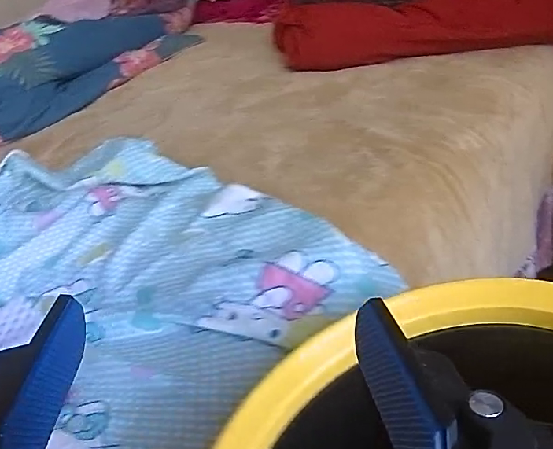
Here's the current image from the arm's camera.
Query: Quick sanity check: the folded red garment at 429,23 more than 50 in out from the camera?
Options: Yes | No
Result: No
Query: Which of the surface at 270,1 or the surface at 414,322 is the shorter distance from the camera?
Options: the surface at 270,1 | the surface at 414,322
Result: the surface at 414,322
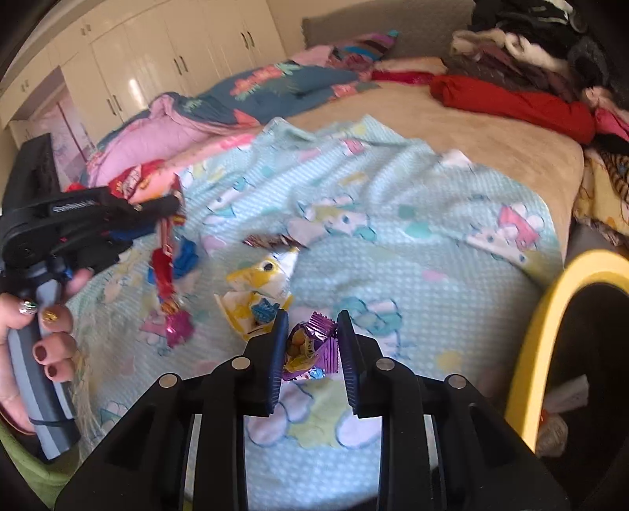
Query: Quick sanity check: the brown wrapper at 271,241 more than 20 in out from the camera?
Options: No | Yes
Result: No
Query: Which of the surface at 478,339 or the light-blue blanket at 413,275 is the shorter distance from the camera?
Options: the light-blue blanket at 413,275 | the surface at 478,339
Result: the surface at 478,339
